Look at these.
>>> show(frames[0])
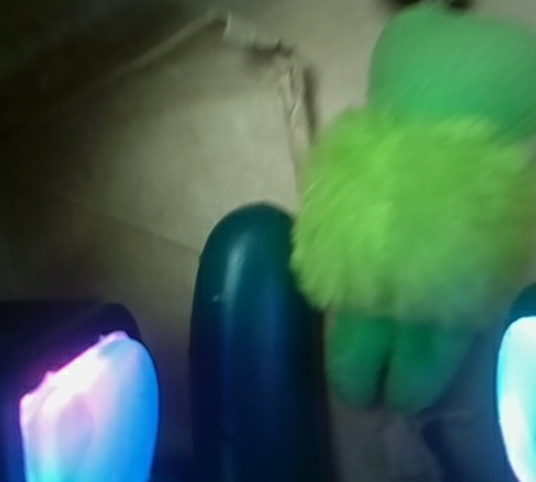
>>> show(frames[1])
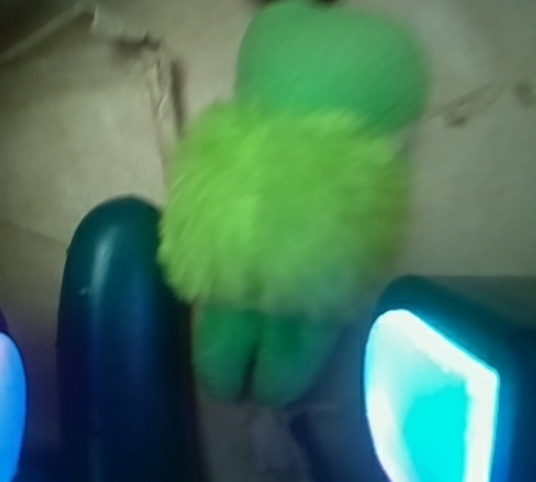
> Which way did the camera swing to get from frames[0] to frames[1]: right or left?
right
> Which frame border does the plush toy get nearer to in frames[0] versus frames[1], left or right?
right
